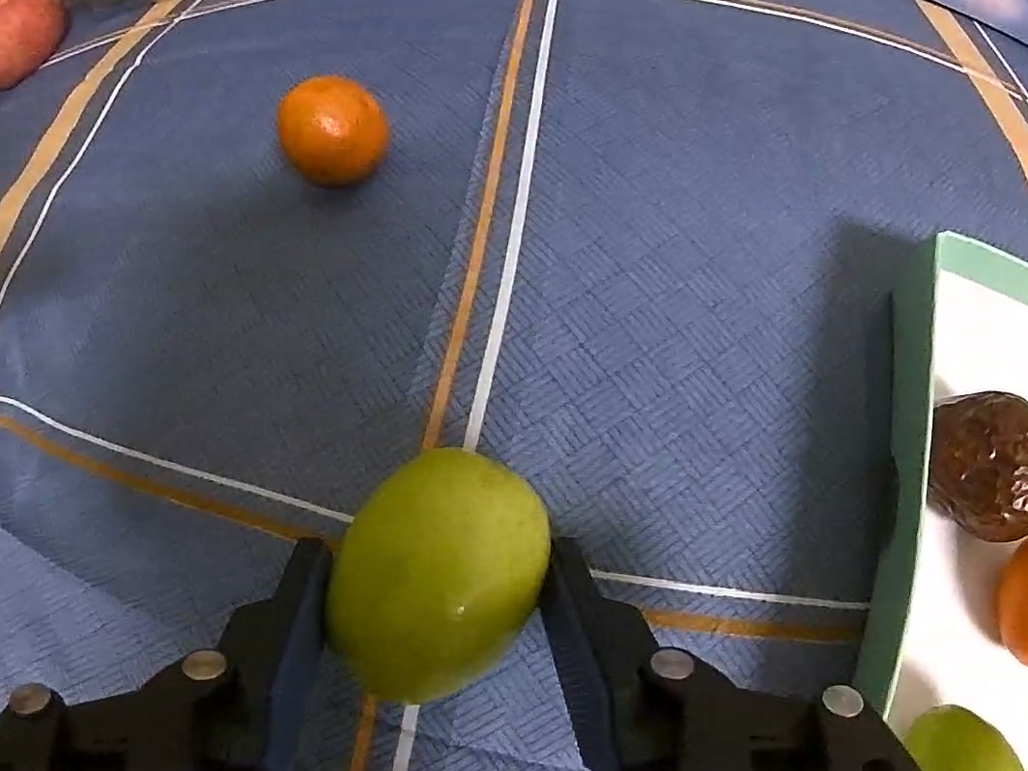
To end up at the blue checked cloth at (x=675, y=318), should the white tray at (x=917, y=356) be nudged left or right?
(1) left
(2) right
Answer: (1) left
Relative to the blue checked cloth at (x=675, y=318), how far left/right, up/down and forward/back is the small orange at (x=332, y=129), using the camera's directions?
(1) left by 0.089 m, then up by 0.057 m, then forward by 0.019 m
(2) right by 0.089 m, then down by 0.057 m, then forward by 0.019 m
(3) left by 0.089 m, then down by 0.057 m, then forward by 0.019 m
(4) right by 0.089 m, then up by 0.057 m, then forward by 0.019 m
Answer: (1) left by 0.089 m, then up by 0.057 m, then forward by 0.019 m
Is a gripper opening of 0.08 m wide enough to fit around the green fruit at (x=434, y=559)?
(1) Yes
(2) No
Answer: (1) Yes
